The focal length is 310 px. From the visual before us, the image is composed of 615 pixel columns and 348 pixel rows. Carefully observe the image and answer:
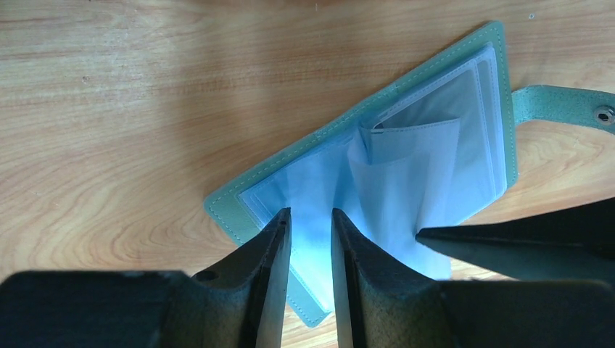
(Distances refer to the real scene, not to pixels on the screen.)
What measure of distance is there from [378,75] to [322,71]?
0.086 feet

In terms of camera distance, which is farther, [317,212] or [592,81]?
[592,81]

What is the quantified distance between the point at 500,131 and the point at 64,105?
197mm

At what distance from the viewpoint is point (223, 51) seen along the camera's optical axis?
11.6 centimetres

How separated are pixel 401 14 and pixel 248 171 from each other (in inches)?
3.66

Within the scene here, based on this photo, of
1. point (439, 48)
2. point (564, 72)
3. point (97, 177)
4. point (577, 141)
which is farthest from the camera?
point (577, 141)

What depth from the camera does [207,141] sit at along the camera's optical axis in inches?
5.06

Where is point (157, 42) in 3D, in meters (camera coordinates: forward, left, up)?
(0.108, 0.054, 0.047)

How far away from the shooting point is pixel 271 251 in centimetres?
9.2

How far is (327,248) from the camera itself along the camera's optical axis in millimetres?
167

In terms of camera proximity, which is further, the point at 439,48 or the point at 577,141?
the point at 577,141

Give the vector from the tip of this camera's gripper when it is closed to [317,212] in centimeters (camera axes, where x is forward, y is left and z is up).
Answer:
(0.6, -0.3, 0.0)

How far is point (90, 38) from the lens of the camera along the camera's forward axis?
0.102 meters

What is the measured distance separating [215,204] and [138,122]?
0.046 meters

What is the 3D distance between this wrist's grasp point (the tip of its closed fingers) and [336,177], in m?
0.021

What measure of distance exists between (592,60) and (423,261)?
5.83 inches

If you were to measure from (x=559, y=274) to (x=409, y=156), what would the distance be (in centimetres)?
7.2

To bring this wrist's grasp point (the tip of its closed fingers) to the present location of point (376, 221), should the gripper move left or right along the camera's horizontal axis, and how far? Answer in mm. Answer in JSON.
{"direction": "right", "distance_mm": 34}

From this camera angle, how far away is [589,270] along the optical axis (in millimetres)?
93

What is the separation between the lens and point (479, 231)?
122 mm

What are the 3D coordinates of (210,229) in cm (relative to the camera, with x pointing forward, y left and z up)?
(14.7, 4.8, -2.5)

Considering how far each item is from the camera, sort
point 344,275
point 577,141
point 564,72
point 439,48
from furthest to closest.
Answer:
point 577,141 → point 564,72 → point 439,48 → point 344,275

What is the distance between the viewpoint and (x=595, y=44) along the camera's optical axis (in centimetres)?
17.0

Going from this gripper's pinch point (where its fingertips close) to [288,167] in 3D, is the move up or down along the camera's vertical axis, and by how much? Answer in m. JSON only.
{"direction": "up", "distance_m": 0.022}

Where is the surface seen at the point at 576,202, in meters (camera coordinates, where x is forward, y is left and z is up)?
(0.234, -0.198, -0.019)

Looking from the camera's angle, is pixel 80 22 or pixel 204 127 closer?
pixel 80 22

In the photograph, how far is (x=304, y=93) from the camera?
0.434 feet
